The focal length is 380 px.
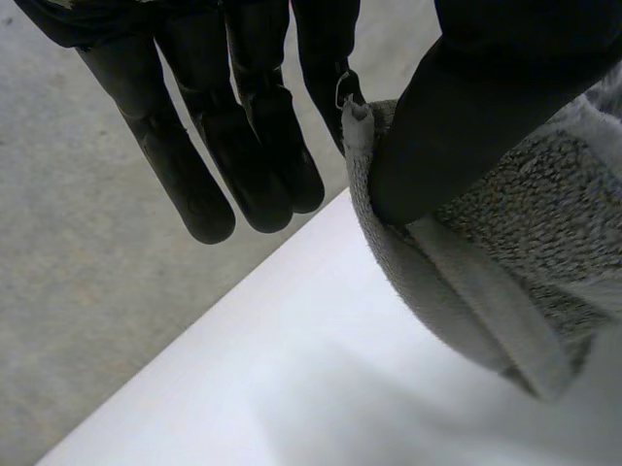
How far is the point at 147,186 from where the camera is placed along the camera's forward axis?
597 mm

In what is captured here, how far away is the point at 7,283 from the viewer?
528 mm

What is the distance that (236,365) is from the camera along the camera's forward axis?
1.460ft

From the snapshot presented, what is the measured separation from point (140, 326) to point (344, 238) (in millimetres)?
358

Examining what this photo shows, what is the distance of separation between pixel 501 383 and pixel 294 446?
0.159m

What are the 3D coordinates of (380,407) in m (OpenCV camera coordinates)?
(0.050, 0.126, 0.278)

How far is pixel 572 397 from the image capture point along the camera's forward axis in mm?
212

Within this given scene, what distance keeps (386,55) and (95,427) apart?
826 millimetres

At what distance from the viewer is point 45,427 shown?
0.564m

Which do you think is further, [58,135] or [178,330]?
[178,330]

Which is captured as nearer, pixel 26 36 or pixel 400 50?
pixel 26 36

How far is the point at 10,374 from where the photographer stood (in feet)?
1.767

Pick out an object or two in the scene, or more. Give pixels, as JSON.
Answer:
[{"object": "towel", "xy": [525, 244]}]

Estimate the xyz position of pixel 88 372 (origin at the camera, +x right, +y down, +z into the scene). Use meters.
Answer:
(-0.344, 0.210, 0.583)

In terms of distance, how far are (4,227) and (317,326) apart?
45.6 cm

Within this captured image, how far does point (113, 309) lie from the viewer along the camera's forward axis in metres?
0.591

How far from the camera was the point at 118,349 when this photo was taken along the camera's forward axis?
59.9cm

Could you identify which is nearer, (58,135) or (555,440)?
(555,440)
